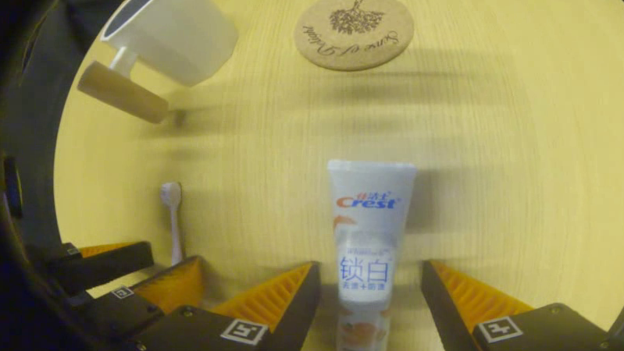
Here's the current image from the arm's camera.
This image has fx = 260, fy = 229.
Operator: For this image, is the spot at [361, 263] less than 5 cm away from the camera?
Robot: no
Operator: For this image, is the spot at [331, 304] less than 20 cm away from the camera?
Robot: yes
Operator: For this image, is the coaster at [353, 31] less than 10 cm away from the camera?
Robot: no
Operator: For this image, is the spot at [395, 48] less than 6.7 cm away from the camera?
Robot: no
Operator: For this image, is the spot at [301, 89] less than 20 cm away from the camera?
Robot: yes
